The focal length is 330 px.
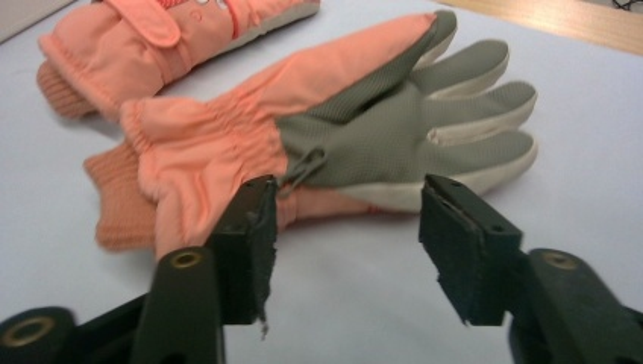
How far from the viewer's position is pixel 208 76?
231mm

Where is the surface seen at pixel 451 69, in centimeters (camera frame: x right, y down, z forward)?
(7.2, -6.2, 18.1)

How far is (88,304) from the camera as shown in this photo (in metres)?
0.156

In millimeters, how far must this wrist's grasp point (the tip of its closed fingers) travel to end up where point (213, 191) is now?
51

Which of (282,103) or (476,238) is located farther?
(282,103)

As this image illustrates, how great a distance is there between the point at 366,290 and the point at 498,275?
9.4 cm

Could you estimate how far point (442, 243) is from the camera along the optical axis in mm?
86

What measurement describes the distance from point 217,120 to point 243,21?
0.116 m

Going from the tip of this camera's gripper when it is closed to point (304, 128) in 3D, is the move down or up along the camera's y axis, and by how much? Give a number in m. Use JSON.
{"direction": "up", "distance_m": 0.030}

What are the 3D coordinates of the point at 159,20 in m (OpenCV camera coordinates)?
(-0.099, -0.099, 0.201)

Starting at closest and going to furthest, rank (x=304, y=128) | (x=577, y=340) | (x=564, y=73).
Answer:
(x=577, y=340), (x=304, y=128), (x=564, y=73)

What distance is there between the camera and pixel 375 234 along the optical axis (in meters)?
0.170

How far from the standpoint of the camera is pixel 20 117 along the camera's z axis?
0.725 ft

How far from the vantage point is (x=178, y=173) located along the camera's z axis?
128 mm

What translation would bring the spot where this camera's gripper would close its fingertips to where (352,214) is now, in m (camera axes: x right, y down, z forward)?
(0.008, 0.011, 0.063)

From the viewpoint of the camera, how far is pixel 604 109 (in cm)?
20.2

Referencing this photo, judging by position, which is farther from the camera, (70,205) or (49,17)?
(49,17)

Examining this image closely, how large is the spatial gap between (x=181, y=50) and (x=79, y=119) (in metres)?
0.083

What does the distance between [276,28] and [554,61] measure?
0.202 meters

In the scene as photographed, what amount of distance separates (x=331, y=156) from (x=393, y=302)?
0.075 meters

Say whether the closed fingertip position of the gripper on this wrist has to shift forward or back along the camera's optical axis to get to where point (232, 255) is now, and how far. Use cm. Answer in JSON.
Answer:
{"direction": "back", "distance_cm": 4.1}

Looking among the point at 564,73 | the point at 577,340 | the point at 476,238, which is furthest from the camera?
the point at 564,73

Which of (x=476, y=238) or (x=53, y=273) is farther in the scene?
(x=53, y=273)

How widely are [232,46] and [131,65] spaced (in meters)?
0.070

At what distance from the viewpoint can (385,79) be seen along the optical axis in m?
0.159

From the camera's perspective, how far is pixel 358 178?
0.456 ft

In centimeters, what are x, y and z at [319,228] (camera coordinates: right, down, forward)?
(-0.1, 2.4, 17.2)
